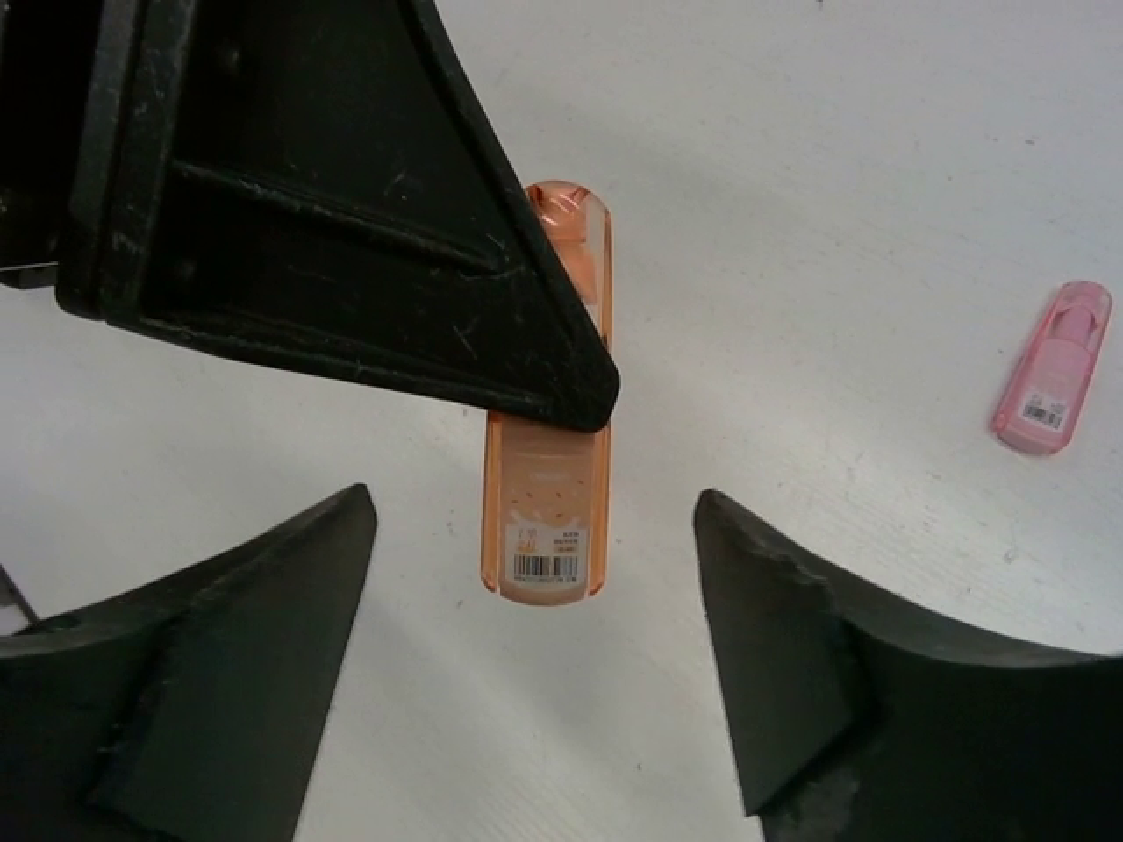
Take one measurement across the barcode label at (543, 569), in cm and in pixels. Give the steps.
Physical size ≈ 1.3 cm
Opposite edges: (515, 569), (578, 569)
Apparent size = 578 - 515 = 63 px
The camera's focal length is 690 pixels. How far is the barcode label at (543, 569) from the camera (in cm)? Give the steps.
Distance = focal length × physical size / apparent size = 690 × 1.3 / 63 = 14.2 cm
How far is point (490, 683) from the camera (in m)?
0.274
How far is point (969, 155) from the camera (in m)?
0.343
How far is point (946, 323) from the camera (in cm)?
30.7
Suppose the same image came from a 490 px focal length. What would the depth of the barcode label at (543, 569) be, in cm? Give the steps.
Distance = focal length × physical size / apparent size = 490 × 1.3 / 63 = 10.1 cm
